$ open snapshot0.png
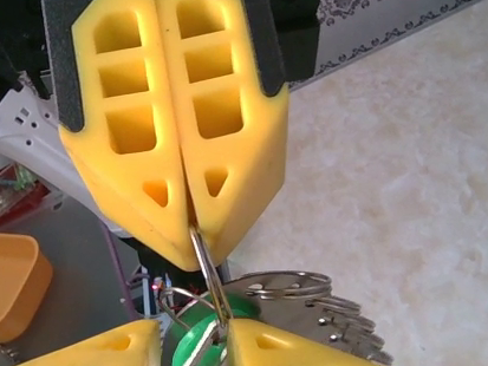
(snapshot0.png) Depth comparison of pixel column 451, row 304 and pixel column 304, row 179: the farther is pixel column 304, row 179.
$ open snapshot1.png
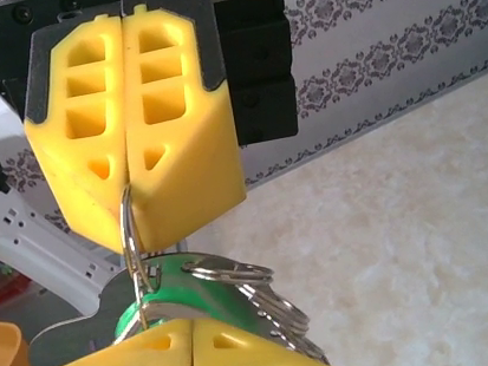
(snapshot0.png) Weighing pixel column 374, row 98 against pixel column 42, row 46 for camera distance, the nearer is pixel column 42, row 46.
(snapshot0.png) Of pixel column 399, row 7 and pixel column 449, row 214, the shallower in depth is pixel column 449, row 214.
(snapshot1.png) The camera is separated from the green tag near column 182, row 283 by 10.4 cm.
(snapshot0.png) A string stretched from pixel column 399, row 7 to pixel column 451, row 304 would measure 51.0 cm.
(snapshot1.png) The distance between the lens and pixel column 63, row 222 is 85.5 cm.
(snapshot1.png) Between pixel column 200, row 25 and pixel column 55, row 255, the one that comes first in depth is pixel column 200, row 25.
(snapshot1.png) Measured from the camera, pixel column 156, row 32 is 12.1 cm away.
